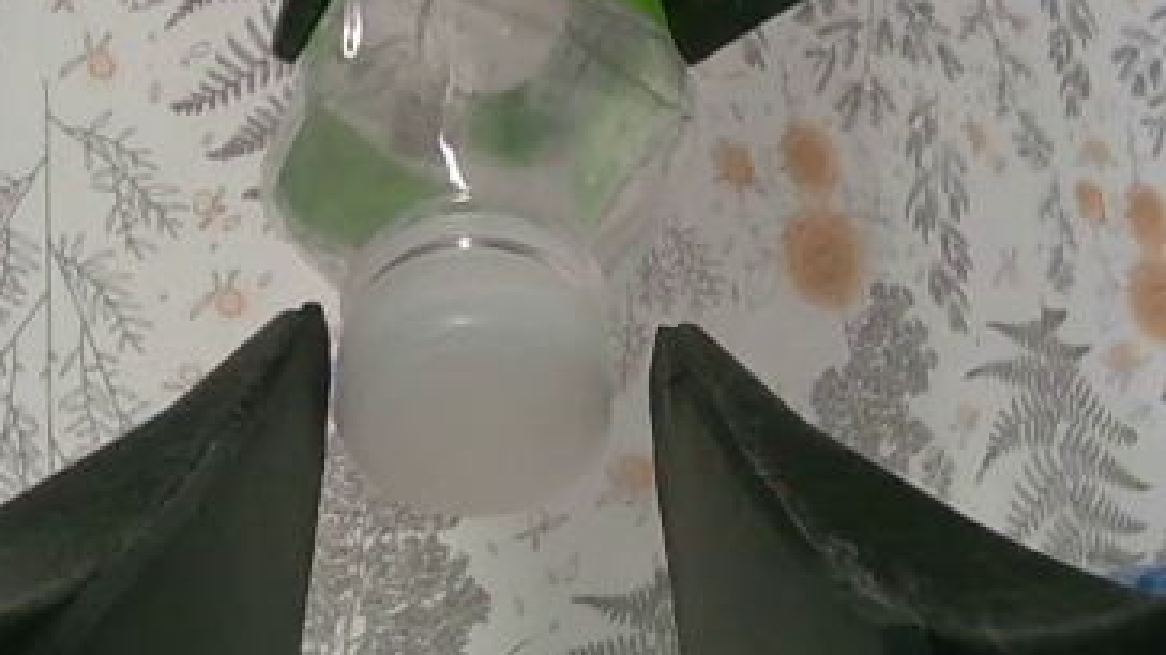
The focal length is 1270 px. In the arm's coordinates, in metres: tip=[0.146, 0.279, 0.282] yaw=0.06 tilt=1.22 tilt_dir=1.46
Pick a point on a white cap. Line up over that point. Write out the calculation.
White cap: pixel (473, 361)
Spot straight below the gripper: (489, 349)
Error right in the picture ≈ -0.004 m
Error up in the picture ≈ -0.002 m
Picture right, in the arm's axes = (cos(yaw), sin(yaw)) = (cos(0.06), sin(0.06)) = (0.998, 0.060)
Picture up, in the arm's axes = (-sin(yaw), cos(yaw)) = (-0.060, 0.998)
Move = error right × picture right + error up × picture up = -0.004 × (0.998, 0.060) + (-0.002) × (-0.060, 0.998) = (-0.004, -0.002) m
Target = tip + move = (0.146, 0.279) + (-0.004, -0.002) = (0.142, 0.277) m
Length of the move = √((-0.004)² + (-0.002)²) = 0.004 m
Lined up already (within 0.02 m)? 0.004 < 0.02, so yes
